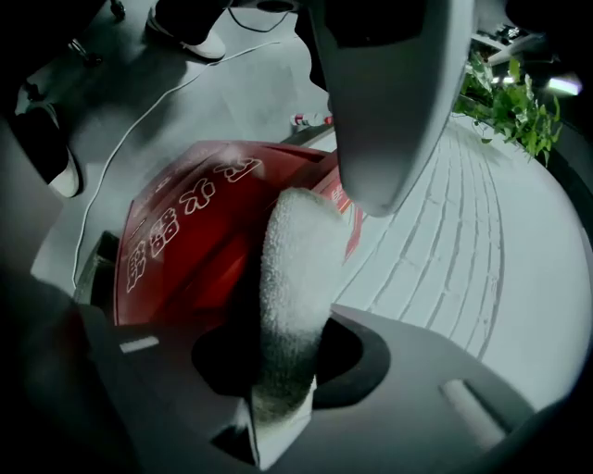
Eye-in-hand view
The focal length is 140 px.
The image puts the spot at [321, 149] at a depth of 57.7 cm.
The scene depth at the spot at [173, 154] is 37.2 cm.
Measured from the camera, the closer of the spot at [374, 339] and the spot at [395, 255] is the spot at [374, 339].
